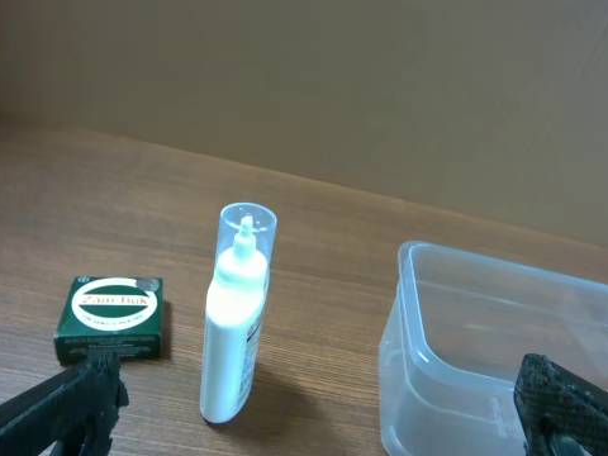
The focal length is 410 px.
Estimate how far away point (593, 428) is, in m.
0.07
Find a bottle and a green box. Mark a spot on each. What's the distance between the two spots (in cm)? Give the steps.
Bottle: at (237, 290), depth ≈ 21.2 cm
Green box: at (110, 322), depth ≈ 27.6 cm
Gap across the image ≈ 10.4 cm
Depth gap = 27.6 - 21.2 = 6.4 cm
Total distance = √(gap across the image² + depth gap²) = √(10.4² + 6.4²) = 12.2 cm
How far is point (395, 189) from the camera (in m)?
0.61
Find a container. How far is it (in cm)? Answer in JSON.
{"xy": [485, 310], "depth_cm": 32.9}
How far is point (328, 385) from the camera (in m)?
0.30
